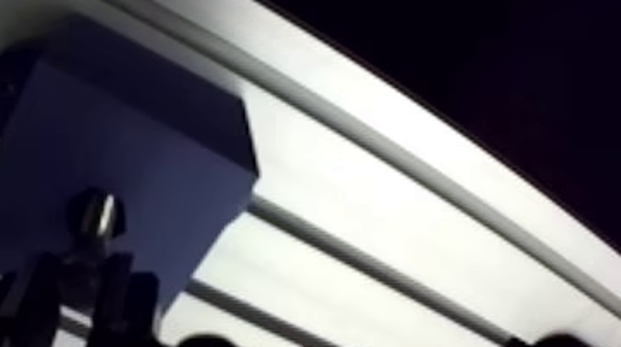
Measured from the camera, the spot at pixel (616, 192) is 0.312 meters away.
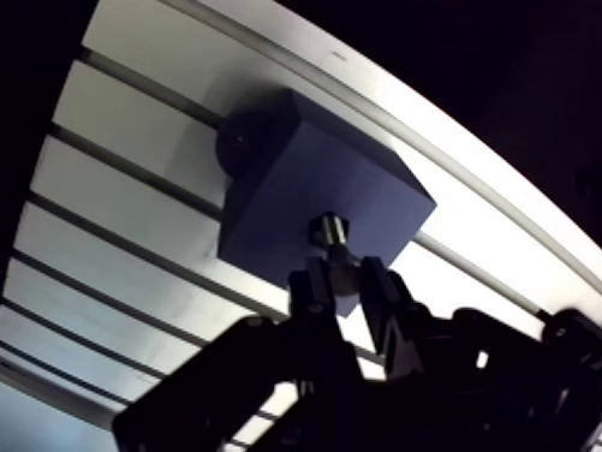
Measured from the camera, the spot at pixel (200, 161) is 0.259 meters away.
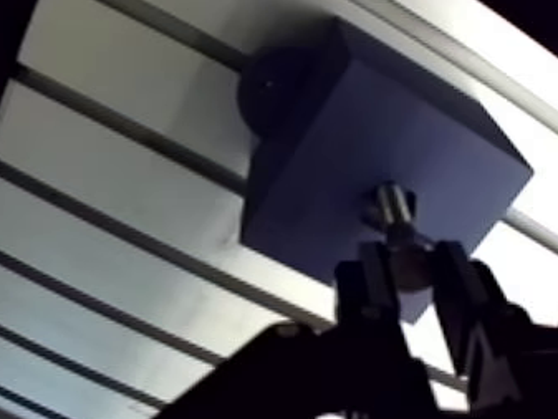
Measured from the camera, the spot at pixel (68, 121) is 0.274 meters away.
